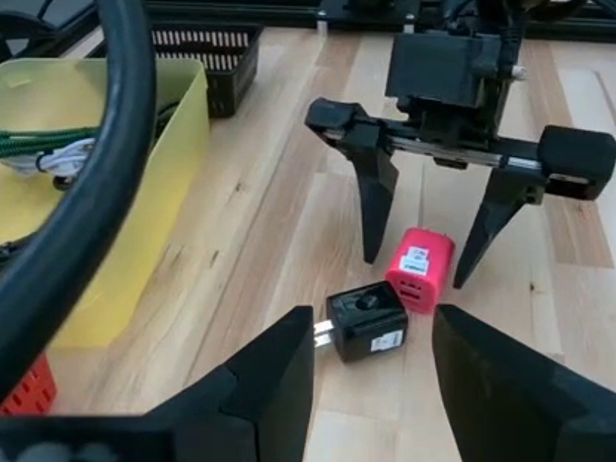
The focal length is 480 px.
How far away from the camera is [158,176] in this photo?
1.084 feet

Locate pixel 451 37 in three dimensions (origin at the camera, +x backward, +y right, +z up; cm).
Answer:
(-23.2, 7.0, 9.4)

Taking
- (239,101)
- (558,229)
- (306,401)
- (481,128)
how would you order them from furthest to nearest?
(239,101), (558,229), (481,128), (306,401)

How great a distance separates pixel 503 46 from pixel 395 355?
0.178 meters

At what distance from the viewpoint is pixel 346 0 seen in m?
0.626

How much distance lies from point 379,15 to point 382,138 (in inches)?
14.17

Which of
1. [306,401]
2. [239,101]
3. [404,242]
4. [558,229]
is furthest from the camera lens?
[239,101]

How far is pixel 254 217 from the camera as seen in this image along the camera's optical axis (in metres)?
0.371

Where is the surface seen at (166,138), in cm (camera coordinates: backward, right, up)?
(-33.9, -9.7, 6.3)

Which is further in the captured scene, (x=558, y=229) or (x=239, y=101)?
(x=239, y=101)

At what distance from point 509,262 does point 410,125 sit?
0.118 meters

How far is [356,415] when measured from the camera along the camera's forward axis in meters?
0.251

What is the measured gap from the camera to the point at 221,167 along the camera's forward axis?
0.420 meters

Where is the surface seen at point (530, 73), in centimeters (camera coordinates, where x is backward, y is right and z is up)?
(-51.7, 24.5, 17.3)

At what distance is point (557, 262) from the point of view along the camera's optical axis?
1.049 feet

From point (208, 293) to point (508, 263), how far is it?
8.00 inches

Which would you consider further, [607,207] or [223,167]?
[223,167]

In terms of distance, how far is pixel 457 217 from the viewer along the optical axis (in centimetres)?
35.8

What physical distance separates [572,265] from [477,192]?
93mm

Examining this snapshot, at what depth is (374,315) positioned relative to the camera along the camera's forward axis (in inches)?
10.20

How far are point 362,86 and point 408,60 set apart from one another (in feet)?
0.900

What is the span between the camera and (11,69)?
439mm

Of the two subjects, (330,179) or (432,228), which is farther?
(330,179)
